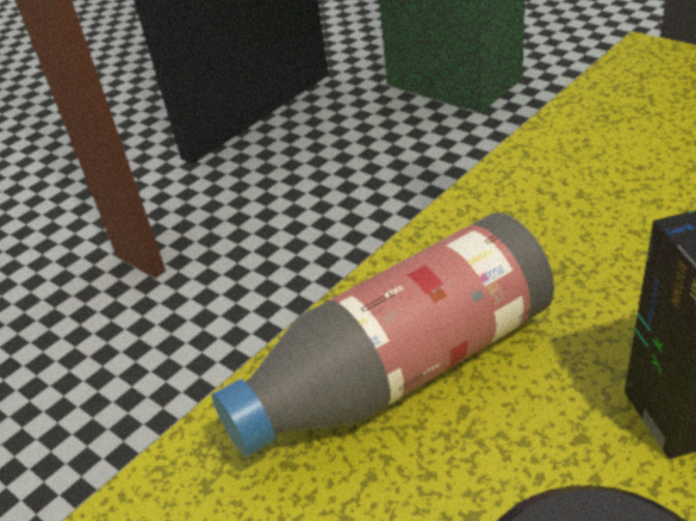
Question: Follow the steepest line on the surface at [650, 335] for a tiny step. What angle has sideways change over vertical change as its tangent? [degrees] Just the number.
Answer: 0

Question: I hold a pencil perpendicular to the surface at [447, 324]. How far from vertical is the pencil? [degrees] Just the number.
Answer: 59

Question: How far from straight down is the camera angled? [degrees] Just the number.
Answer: 50

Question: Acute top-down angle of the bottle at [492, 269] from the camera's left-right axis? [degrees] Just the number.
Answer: 34

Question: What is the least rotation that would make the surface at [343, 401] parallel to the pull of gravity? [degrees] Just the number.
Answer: 11

